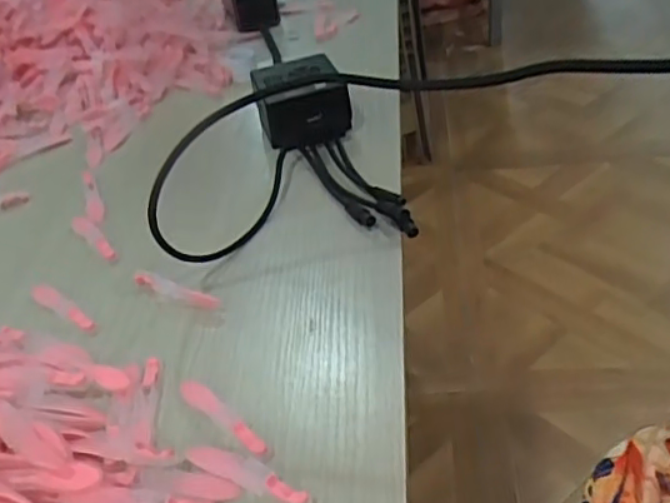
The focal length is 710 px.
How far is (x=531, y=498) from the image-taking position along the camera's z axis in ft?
3.69

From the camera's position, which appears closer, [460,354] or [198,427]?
[198,427]

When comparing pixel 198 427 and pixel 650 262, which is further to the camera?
pixel 650 262

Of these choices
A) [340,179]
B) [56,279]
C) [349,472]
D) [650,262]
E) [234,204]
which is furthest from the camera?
[650,262]

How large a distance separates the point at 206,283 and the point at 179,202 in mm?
204

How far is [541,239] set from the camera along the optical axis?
157.2 centimetres

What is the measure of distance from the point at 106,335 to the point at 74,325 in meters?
0.03

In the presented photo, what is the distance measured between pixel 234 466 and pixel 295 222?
0.21 meters

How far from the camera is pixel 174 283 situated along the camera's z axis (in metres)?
0.49

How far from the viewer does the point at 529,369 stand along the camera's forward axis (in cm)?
132.8

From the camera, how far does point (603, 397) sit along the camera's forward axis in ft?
4.18

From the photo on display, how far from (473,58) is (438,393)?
155.3cm

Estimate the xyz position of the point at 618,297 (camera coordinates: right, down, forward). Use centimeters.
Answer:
(57.8, 9.3, 144.6)

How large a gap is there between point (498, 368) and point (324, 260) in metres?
0.92

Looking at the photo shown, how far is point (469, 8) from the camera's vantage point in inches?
98.67

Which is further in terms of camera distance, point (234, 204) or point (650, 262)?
point (650, 262)

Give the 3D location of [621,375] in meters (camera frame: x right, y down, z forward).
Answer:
(0.527, 0.228, 1.300)

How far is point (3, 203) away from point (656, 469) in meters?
0.55

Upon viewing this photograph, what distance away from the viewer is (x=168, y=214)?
0.69 metres

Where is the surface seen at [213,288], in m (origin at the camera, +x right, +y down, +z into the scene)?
(-0.085, 0.026, 0.493)

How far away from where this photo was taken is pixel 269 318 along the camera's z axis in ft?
1.52

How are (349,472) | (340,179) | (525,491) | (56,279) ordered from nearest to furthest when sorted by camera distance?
(349,472) < (56,279) < (340,179) < (525,491)

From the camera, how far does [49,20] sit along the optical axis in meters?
0.85
